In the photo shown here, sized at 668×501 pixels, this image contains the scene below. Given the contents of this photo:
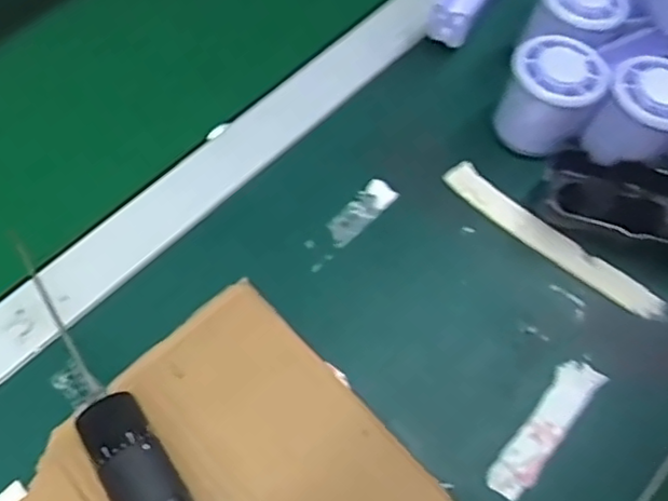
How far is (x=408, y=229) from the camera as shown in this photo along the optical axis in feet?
1.414

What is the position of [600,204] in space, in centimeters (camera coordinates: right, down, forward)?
(17.3, -3.0, 44.4)

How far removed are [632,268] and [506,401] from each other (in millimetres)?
119

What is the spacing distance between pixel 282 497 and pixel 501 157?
26.2 cm

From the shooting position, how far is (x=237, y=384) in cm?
36.8

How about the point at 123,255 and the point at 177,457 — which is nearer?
the point at 177,457

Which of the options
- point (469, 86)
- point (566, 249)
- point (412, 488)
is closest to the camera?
point (412, 488)

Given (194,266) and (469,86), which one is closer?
(194,266)

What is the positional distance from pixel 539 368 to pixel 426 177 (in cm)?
14.2

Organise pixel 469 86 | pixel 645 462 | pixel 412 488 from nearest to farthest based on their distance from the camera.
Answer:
pixel 412 488 < pixel 645 462 < pixel 469 86

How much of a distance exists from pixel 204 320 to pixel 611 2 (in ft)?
1.104

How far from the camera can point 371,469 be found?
1.156 ft

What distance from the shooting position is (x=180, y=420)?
35.9 centimetres

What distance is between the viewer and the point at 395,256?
0.422m

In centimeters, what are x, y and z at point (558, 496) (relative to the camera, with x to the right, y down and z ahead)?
(11.9, 13.1, 36.0)

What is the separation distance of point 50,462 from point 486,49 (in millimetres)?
400

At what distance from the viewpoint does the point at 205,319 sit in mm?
389

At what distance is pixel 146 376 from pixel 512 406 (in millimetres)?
208

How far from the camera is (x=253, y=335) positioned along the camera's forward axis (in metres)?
0.381

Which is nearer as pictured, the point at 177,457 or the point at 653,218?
the point at 177,457

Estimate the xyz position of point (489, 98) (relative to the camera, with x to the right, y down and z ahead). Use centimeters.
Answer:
(10.8, -10.6, 47.3)

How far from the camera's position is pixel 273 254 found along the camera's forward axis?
413 mm

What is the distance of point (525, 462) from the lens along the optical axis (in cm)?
36.1
